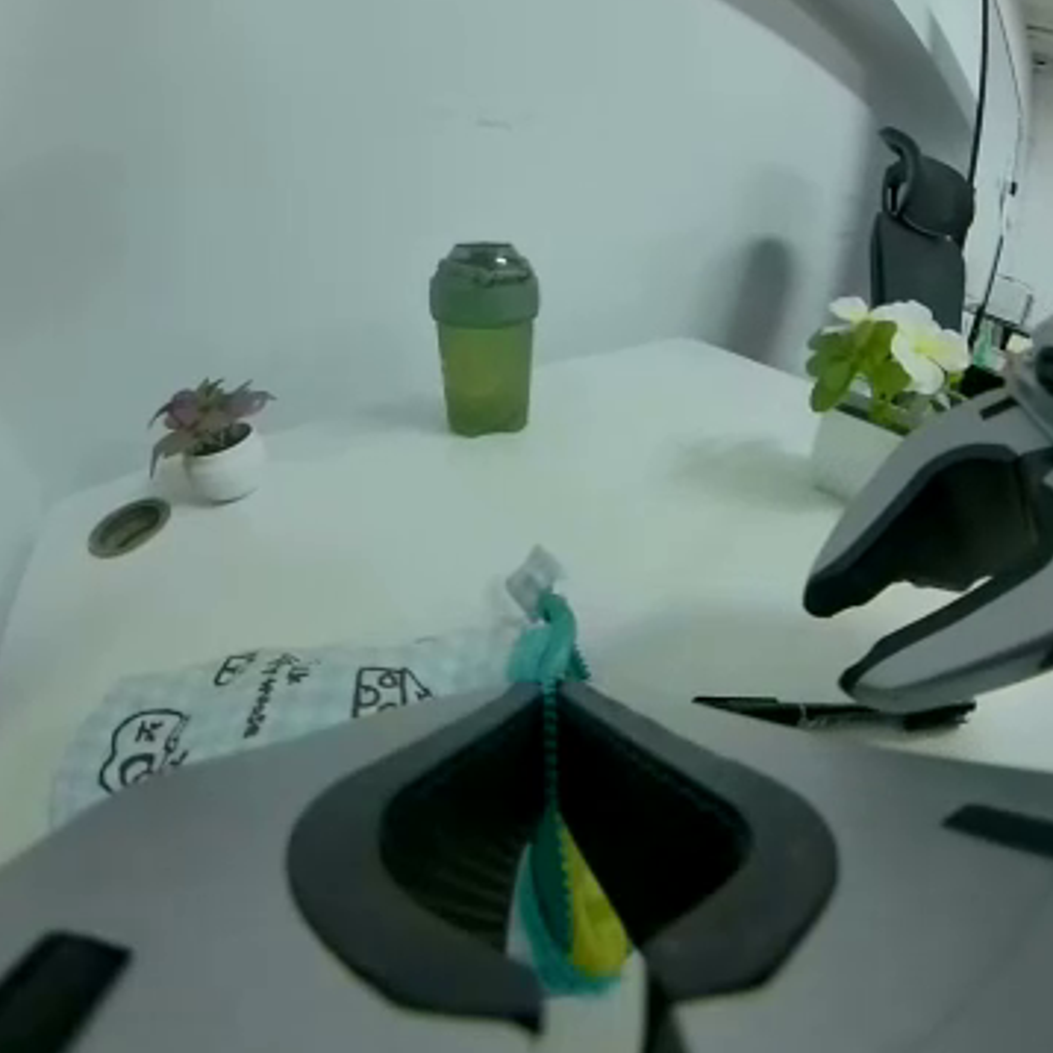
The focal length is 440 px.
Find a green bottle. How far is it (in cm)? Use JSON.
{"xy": [480, 339], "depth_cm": 32.7}
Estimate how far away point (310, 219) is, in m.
0.385
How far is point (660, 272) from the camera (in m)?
0.685
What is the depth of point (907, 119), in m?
0.951
